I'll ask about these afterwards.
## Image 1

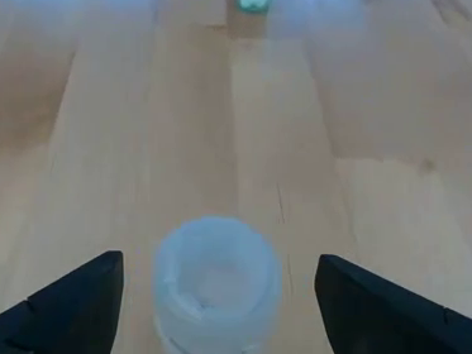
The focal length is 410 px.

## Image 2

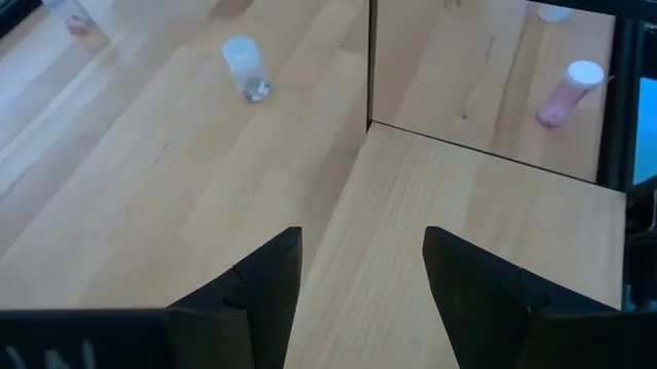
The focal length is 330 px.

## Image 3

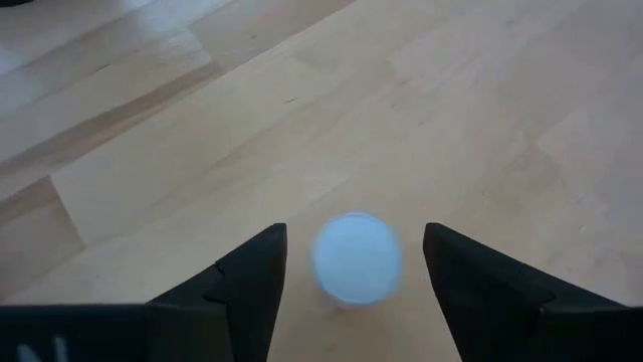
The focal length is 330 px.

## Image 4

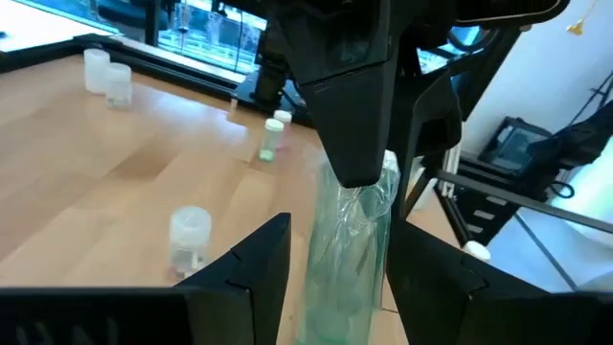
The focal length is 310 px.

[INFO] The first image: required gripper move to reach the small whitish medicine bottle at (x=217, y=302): 0.002 metres left, then 0.001 metres down, then 0.012 metres back
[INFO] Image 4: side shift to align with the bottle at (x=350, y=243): 0.002 metres right
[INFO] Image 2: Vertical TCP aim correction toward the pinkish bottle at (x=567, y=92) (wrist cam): up
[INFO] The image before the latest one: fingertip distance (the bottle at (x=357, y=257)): 0.015 metres
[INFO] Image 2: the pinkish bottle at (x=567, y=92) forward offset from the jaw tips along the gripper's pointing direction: 0.205 metres
